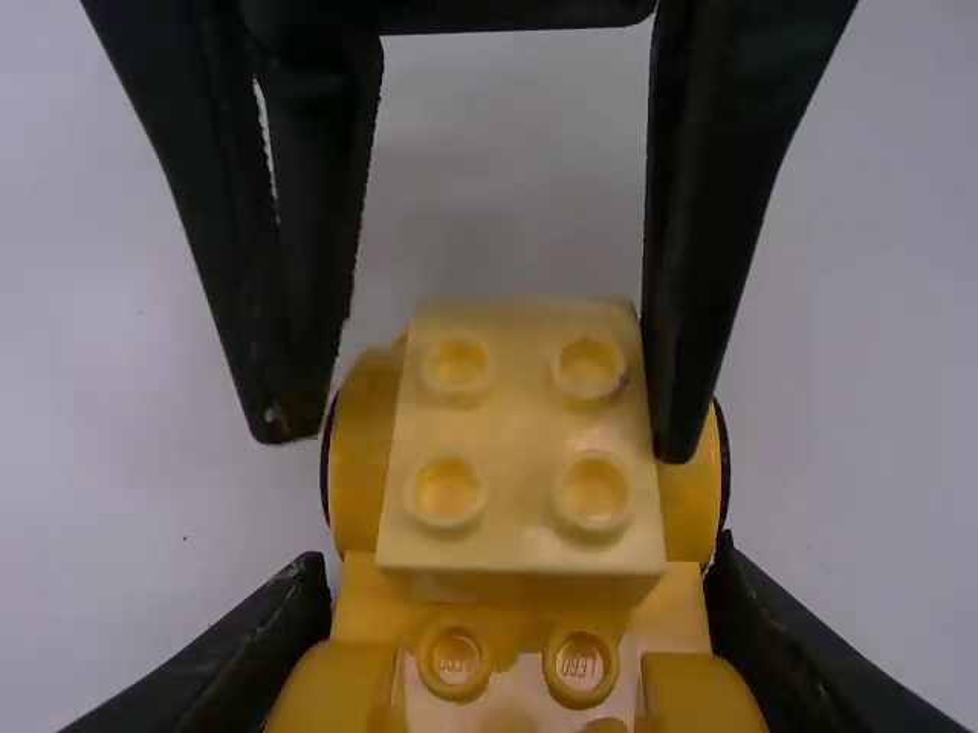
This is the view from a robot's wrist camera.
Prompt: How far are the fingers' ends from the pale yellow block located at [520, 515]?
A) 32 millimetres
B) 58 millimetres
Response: A

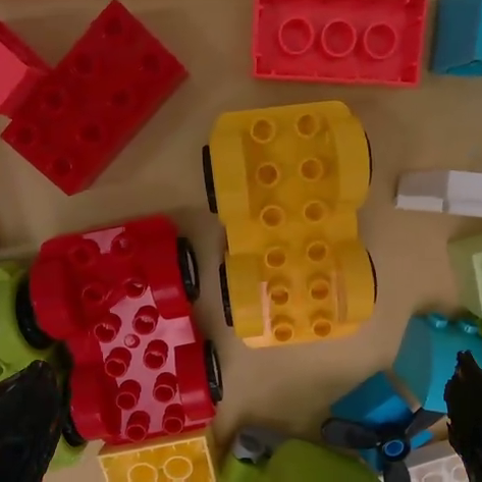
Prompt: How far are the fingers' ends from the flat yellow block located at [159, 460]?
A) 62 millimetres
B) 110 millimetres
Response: B

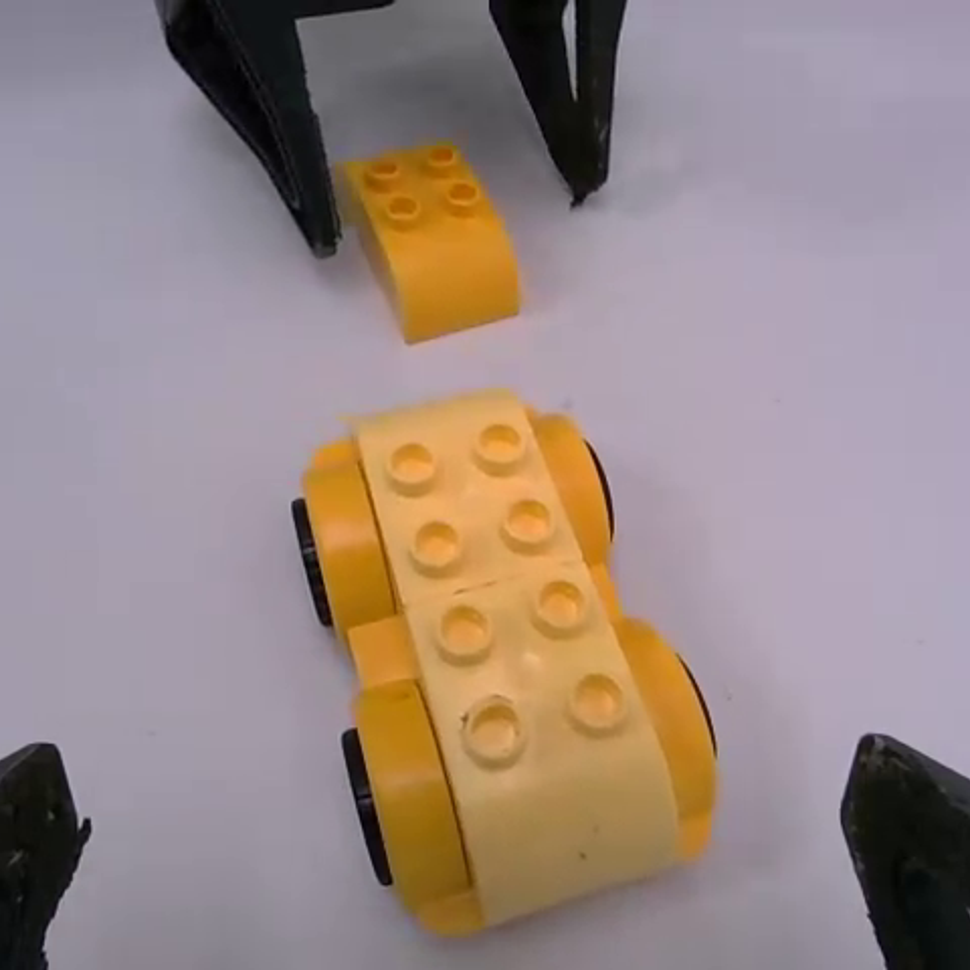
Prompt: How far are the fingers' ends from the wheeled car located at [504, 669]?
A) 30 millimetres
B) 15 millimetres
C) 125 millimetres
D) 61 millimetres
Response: A

